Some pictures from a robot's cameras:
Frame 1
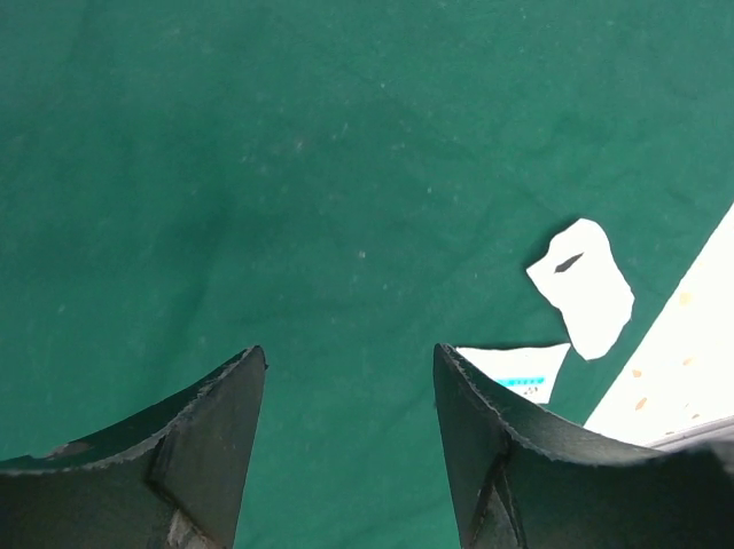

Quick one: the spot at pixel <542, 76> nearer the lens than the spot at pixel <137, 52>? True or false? False.
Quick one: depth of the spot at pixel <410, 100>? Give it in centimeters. 21.5 cm.
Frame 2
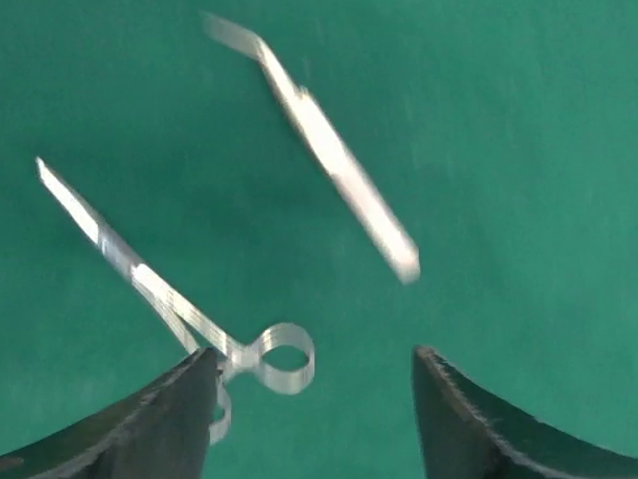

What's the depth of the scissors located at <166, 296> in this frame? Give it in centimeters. 19.0 cm.
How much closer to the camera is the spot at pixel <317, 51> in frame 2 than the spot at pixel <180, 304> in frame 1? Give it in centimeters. 4.1 cm.
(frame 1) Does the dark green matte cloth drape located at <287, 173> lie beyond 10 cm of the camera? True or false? True.
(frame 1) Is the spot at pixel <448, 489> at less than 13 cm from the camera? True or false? False.
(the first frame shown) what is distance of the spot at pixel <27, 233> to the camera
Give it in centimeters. 17.9 cm.
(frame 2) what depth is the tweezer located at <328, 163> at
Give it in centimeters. 18.4 cm.
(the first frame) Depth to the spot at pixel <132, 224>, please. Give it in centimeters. 19.1 cm.
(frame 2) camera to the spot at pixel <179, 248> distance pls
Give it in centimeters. 18.4 cm.
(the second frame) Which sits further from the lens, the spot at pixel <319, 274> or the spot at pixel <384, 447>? The spot at pixel <384, 447>.
